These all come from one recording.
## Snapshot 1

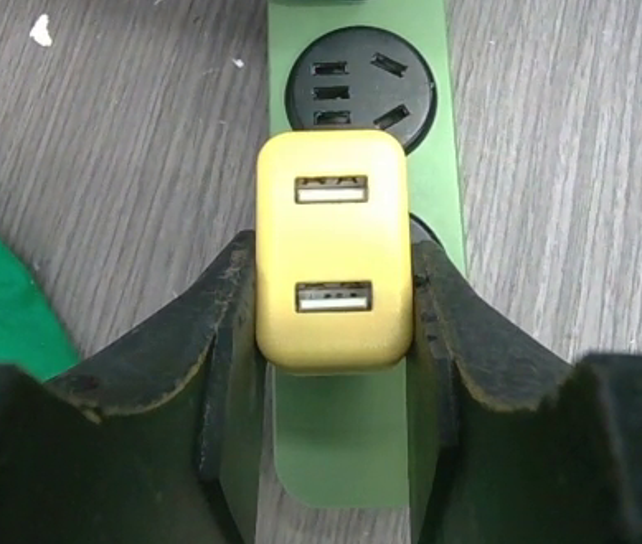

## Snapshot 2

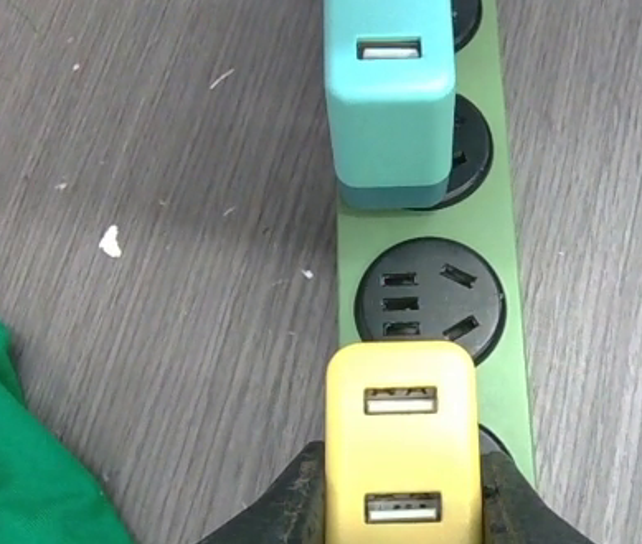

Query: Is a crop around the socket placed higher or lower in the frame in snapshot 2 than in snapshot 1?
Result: lower
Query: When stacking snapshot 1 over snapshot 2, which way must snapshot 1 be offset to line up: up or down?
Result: down
